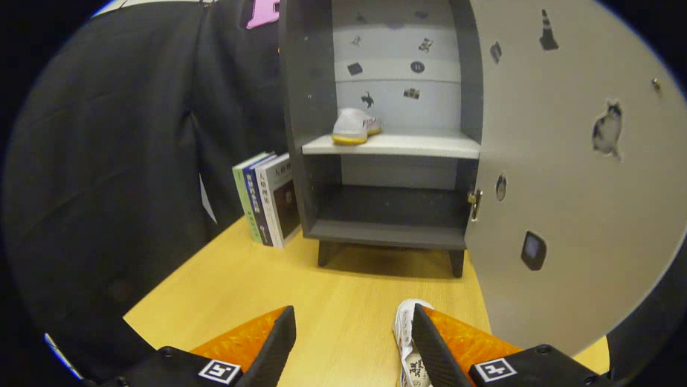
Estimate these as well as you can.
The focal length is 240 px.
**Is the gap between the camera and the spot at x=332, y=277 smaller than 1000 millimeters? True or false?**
True.

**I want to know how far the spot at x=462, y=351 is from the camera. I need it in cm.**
Its depth is about 7.4 centimeters.

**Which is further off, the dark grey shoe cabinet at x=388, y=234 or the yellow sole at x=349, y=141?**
Looks like the dark grey shoe cabinet.

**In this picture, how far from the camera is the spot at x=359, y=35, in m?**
It's roughly 0.537 meters from the lens.

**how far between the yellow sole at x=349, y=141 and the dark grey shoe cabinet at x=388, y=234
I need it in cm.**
The distance is about 24.2 centimeters.

